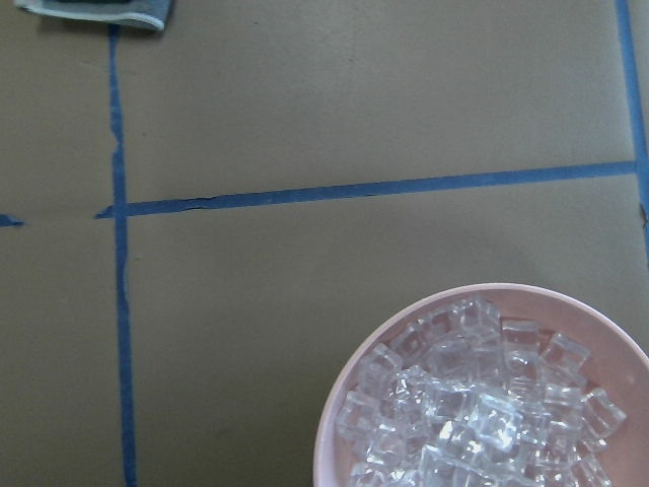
Question: Distance of the spot at pixel (464,61) from camera < 600 millimeters? Yes or no?
Answer: yes

Question: Say how far the spot at pixel (91,235) is from the spot at pixel (229,90).
Answer: ~154 millimeters

Question: The spot at pixel (475,360) to the spot at pixel (384,198), how far?
Answer: ~135 millimeters

Question: is the spot at pixel (91,235) further away than 200 millimeters from cam
Yes or no?
Answer: yes

Question: What distance separates the spot at pixel (181,445) from the camera?
Answer: ~347 millimeters

